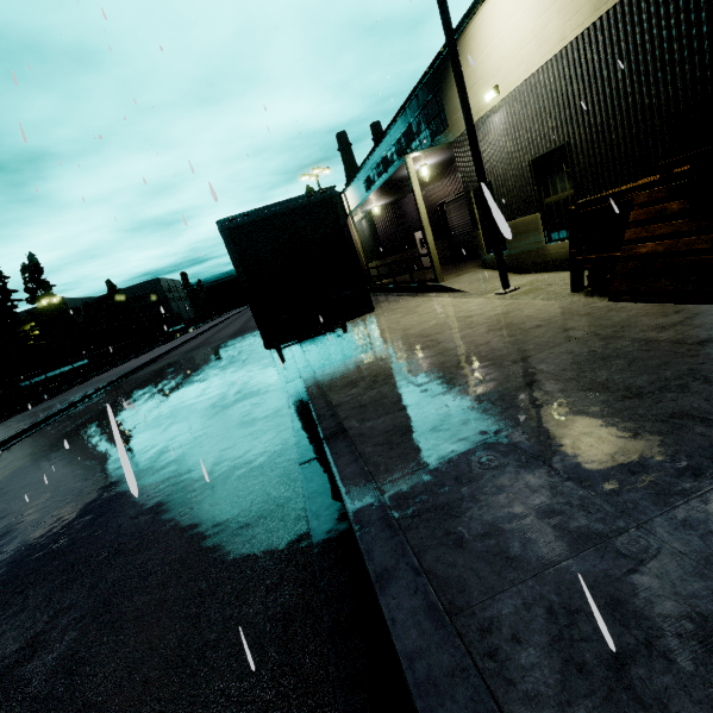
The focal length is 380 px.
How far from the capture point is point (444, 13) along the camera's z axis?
32.2ft

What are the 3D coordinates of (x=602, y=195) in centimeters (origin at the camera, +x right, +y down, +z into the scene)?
(464, -302, 729)

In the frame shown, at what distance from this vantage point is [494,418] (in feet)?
13.2

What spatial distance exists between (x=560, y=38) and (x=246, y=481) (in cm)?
1195

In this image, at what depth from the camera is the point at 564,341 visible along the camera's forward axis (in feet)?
18.0

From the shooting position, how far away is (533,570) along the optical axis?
7.16ft

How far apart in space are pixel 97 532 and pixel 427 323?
7.78 metres

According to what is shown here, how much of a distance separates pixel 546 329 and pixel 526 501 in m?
4.28

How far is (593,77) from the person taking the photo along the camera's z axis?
8.83 meters

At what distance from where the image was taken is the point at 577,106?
9.43 metres

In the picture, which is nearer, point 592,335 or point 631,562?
point 631,562

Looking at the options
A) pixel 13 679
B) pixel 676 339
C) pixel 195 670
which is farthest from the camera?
pixel 676 339

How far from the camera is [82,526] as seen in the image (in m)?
5.34

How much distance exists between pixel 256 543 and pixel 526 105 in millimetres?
12804

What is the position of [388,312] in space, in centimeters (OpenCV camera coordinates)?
(115, -157, 1373)

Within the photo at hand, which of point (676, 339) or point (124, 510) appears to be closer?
point (676, 339)

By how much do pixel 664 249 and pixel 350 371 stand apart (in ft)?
18.2

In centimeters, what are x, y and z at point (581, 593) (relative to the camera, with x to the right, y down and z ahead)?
(117, 124, 197)

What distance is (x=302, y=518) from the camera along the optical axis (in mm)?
3852

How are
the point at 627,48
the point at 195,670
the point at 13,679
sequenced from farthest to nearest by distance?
the point at 627,48 → the point at 13,679 → the point at 195,670

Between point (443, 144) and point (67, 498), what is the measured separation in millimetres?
15893

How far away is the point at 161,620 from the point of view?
310 cm

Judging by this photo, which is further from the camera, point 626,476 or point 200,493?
point 200,493
